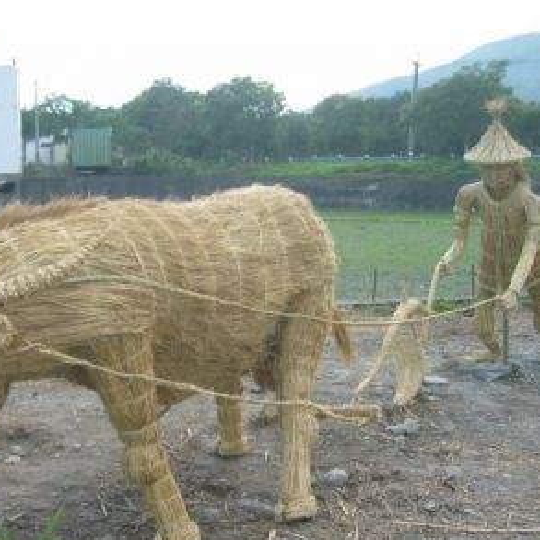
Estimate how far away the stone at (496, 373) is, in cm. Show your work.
Opposite edges: (473, 374), (519, 369)
Real size ≈ 39.1 cm
Size in the image = √((519 - 473)² + (374 - 369)²) = 46 px
Focal length ≈ 870 px
Distance from the camera = focal length × real size / size in the image = 870 × 39.1 / 46 = 739.5 cm
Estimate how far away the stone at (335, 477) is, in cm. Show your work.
Opposite edges: (320, 476), (350, 476)
Real size ≈ 17.1 cm
Size in the image = 350 - 320 = 30 px
Distance from the camera = focal length × real size / size in the image = 870 × 17.1 / 30 = 495.9 cm
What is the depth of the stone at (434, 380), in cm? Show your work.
Opposite edges: (422, 380), (448, 381)
Real size ≈ 20.8 cm
Size in the image = √((448 - 422)² + (381 - 380)²) = 26 px
Distance from the camera = focal length × real size / size in the image = 870 × 20.8 / 26 = 696.0 cm
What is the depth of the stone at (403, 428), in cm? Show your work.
Opposite edges: (385, 430), (421, 425)
Real size ≈ 25.2 cm
Size in the image = √((421 - 385)² + (430 - 425)²) = 36 px
Distance from the camera = focal length × real size / size in the image = 870 × 25.2 / 36 = 609.0 cm
